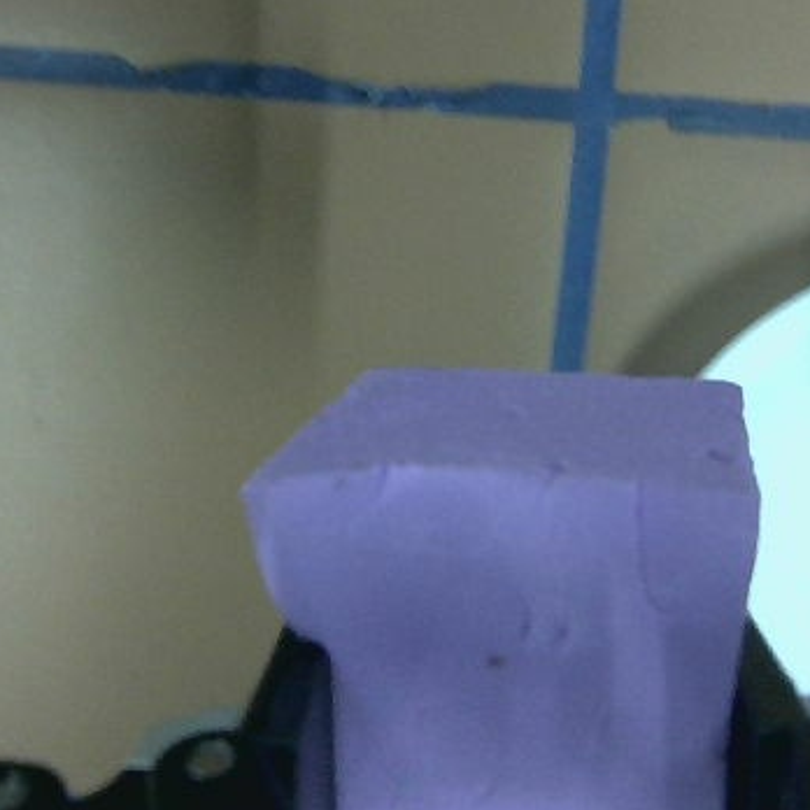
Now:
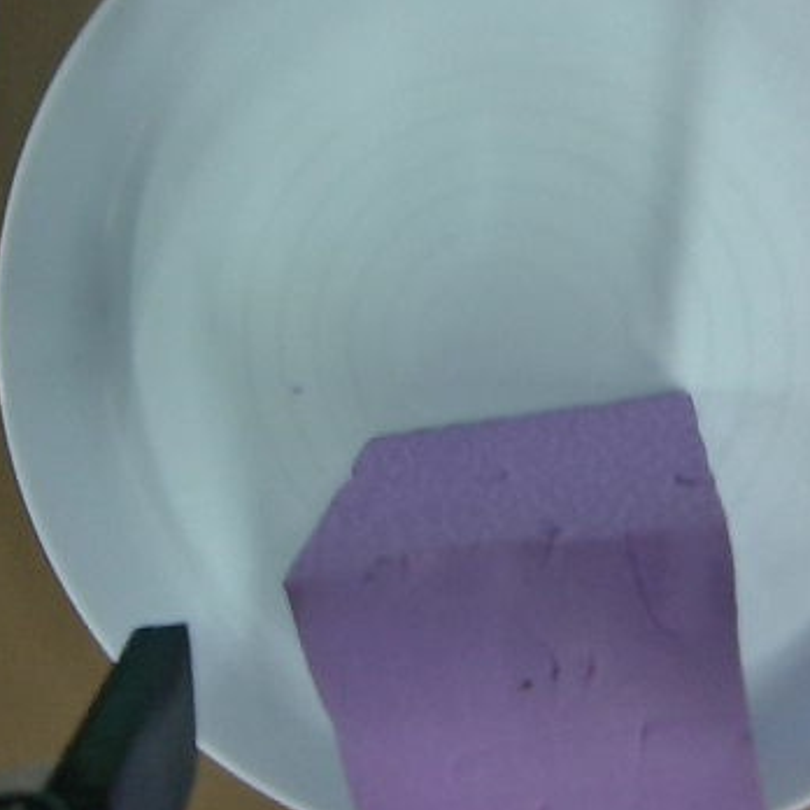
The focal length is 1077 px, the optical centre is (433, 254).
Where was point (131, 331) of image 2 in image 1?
hidden
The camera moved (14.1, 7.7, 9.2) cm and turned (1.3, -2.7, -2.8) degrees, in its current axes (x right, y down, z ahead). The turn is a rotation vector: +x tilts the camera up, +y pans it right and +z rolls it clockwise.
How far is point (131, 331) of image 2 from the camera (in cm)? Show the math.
Same point in image 1: hidden, so can't triangulate
Estimated depth ~ 21.7 cm
